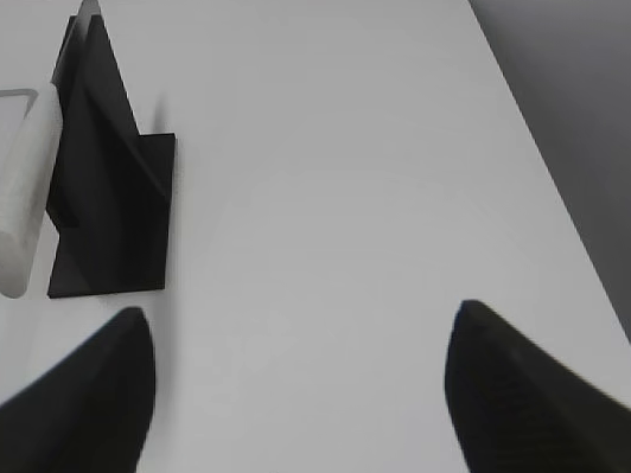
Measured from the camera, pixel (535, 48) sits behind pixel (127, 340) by 59.0 centimeters.
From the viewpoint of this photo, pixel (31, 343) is 37.8 centimeters away.
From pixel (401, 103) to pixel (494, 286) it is 20.0 centimeters.
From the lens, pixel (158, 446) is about 33.8 centimeters away.
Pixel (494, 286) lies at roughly 40.4 centimeters from the camera.
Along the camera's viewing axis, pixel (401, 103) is 52.3 centimeters out.
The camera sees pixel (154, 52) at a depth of 57.1 centimeters.
